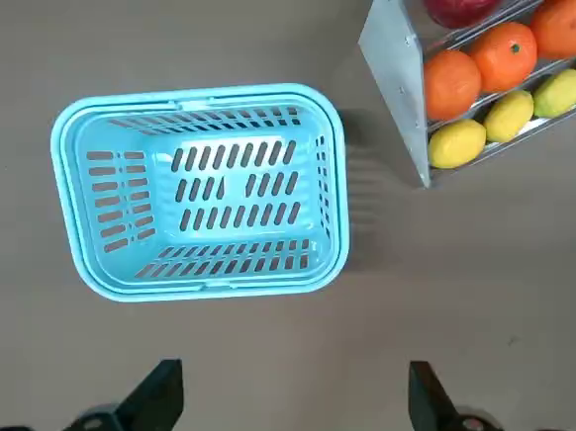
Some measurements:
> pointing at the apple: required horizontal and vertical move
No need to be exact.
Shift it 0.12 m to the right and 0.23 m up.
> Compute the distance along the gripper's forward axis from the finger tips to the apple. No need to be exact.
0.22 m in the pointing direction.
